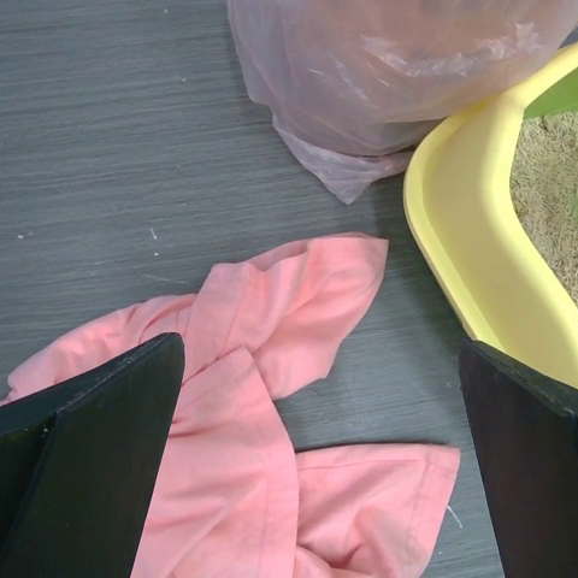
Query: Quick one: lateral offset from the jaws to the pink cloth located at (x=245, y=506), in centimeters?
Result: 5.6cm to the left, roughly.
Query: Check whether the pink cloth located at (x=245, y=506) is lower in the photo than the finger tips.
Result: Yes.
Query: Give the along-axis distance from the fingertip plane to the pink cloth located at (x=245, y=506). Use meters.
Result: Roughly 0.012m.
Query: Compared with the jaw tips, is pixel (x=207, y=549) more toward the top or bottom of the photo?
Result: Pixel (x=207, y=549) is nearer the bottom of the photo than the jaw tips.
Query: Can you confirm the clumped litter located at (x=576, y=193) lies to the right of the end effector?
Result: yes
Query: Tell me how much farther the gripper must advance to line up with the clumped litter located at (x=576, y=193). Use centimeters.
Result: 25.3cm or so.
